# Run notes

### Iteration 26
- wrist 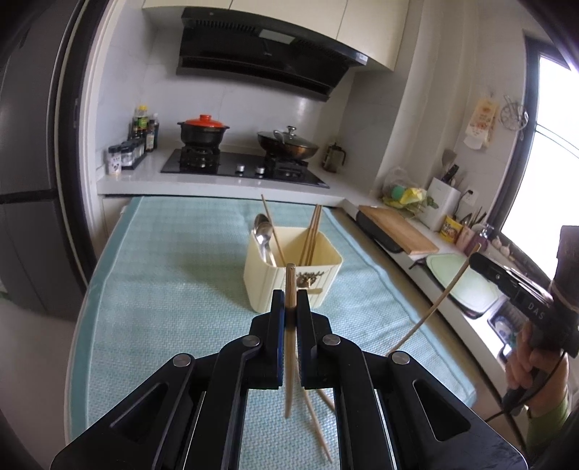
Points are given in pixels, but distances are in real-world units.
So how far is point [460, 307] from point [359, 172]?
0.939 m
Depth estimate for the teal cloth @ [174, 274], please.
0.442 m
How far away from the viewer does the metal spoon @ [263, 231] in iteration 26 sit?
0.436 m

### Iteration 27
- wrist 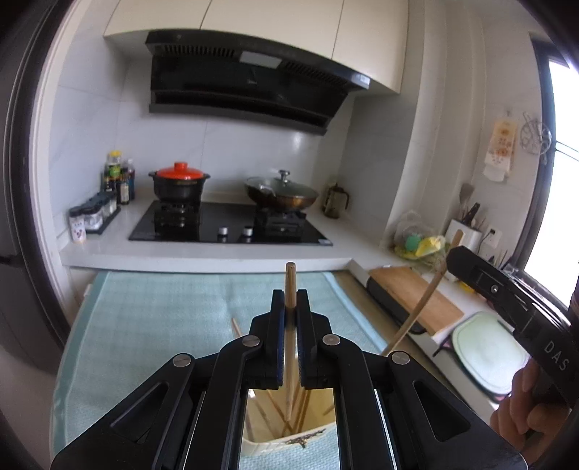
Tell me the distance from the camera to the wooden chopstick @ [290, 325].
0.109 m
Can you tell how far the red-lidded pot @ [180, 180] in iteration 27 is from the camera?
0.717 m
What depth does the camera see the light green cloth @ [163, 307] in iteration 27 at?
0.479 m

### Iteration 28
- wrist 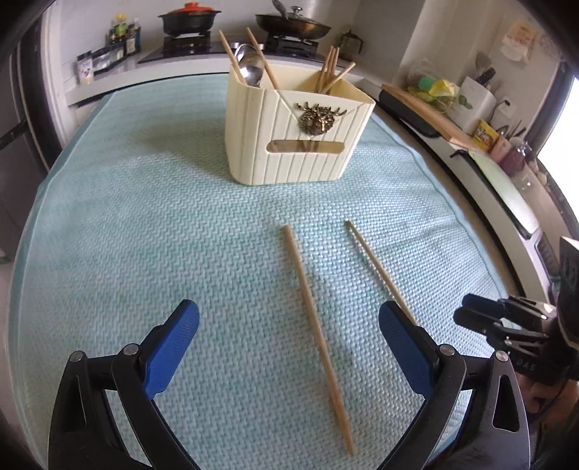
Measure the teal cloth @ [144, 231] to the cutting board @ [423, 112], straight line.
0.693 m

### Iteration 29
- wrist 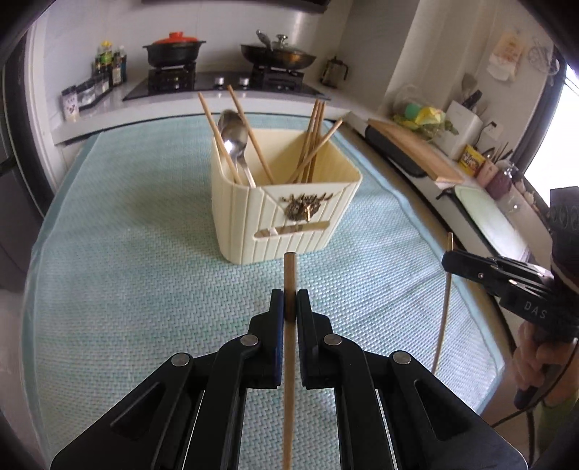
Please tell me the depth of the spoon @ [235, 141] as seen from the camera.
0.251 m
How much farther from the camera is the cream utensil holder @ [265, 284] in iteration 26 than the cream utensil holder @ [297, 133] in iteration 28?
0.160 m
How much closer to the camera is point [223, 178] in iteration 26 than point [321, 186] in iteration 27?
0.478 m
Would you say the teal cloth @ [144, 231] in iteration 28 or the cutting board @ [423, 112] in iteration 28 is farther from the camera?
The cutting board
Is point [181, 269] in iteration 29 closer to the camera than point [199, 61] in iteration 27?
Yes
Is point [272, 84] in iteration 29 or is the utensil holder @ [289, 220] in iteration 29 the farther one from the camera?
Point [272, 84] in iteration 29
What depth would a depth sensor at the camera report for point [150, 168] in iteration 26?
0.768 m
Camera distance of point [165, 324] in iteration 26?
0.339 m
